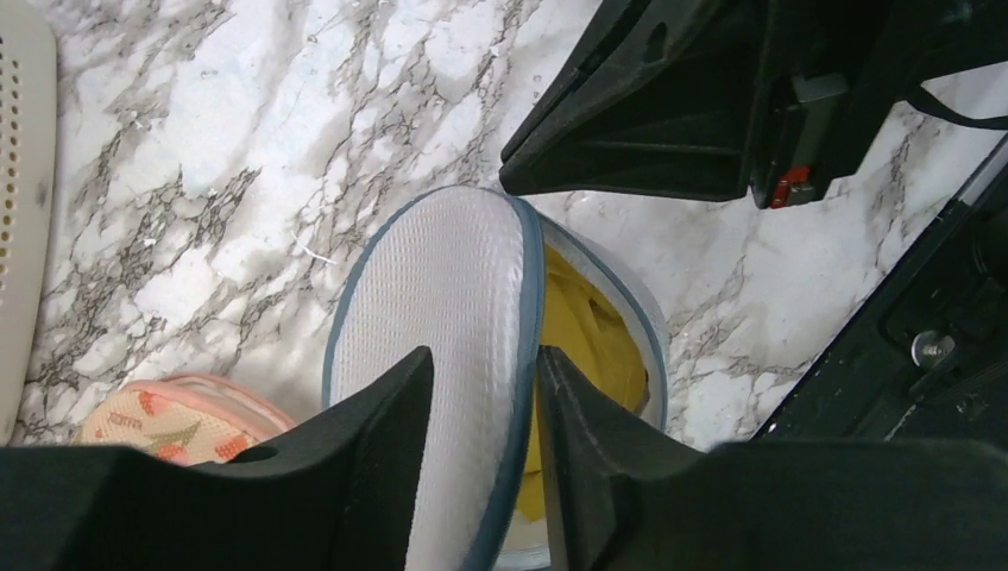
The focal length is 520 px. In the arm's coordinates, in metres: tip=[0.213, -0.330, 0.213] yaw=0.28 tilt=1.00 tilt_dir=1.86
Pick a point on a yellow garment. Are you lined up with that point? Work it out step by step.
Yellow garment: pixel (617, 363)
Spot straight below the gripper: (483, 356)
Offset right in the image: about 0.048 m
Offset up in the image: about -0.002 m
Image right, in the arm's axes = (cos(yaw), sin(yaw)) = (cos(0.28), sin(0.28)) = (0.961, 0.276)
Image up, in the arm's axes = (-sin(yaw), cos(yaw)) = (-0.276, 0.961)
Move = offset right * image right + offset up * image up = 0.048 * (0.961, 0.276) + (-0.002) * (-0.276, 0.961) = (0.047, 0.011) m
Goal = tip + move = (0.213, -0.330) + (0.047, 0.011) = (0.260, -0.319) m
Distance to move = sqrt(0.047^2 + 0.011^2) = 0.048 m
Lined up (within 0.02 m)? 0.048 >= 0.02, so no
